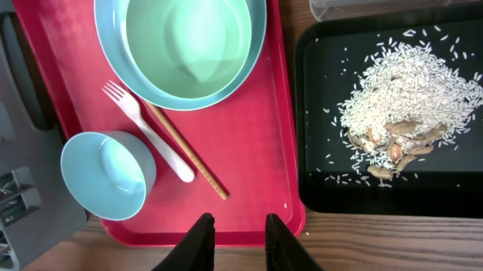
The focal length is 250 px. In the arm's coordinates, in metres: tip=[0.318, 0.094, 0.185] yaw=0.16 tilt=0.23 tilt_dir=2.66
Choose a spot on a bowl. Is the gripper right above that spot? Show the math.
Bowl: pixel (106, 173)
Going straight down, the gripper lands at: (271, 117)
Offset right in the picture: about -0.232 m
Offset up in the picture: about -0.095 m
Picture right, in the arm's axes = (cos(yaw), sin(yaw)) = (cos(0.16), sin(0.16)) = (0.987, 0.159)
Picture up, in the arm's axes = (-sin(yaw), cos(yaw)) = (-0.159, 0.987)
Move = offset right * picture right + offset up * picture up = -0.232 * (0.987, 0.159) + (-0.095) * (-0.159, 0.987) = (-0.214, -0.131) m
Target = tip + move = (0.318, 0.094) + (-0.214, -0.131) = (0.104, -0.037) m
Length of the move = sqrt((-0.214)^2 + (-0.131)^2) = 0.251 m
Lined up (within 0.02 m)? 0.251 >= 0.02, so no
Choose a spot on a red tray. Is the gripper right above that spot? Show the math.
Red tray: pixel (256, 135)
Going straight down, the gripper lands at: (271, 117)
Offset right in the picture: about -0.016 m
Offset up in the picture: about -0.024 m
Picture right, in the arm's axes = (cos(yaw), sin(yaw)) = (cos(0.16), sin(0.16)) = (0.987, 0.159)
Picture up, in the arm's axes = (-sin(yaw), cos(yaw)) = (-0.159, 0.987)
Move = offset right * picture right + offset up * picture up = -0.016 * (0.987, 0.159) + (-0.024) * (-0.159, 0.987) = (-0.012, -0.026) m
Target = tip + move = (0.318, 0.094) + (-0.012, -0.026) = (0.306, 0.068) m
Length of the move = sqrt((-0.012)^2 + (-0.026)^2) = 0.029 m
Lined up (within 0.02 m)? 0.029 >= 0.02, so no
